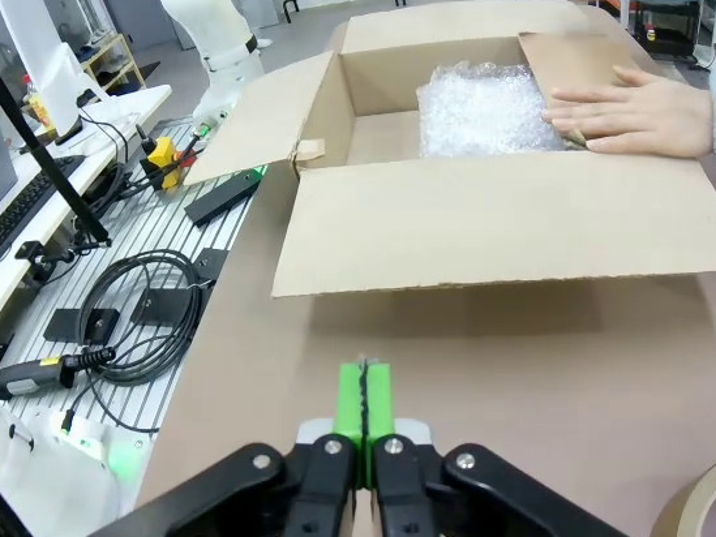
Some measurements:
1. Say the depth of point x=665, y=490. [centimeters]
24.5
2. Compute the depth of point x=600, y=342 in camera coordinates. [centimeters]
33.4
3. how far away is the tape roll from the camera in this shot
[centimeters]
18.7
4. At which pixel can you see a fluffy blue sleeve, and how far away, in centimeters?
Not in the image.
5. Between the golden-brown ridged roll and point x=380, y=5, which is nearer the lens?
Can't see any golden-brown ridged roll.
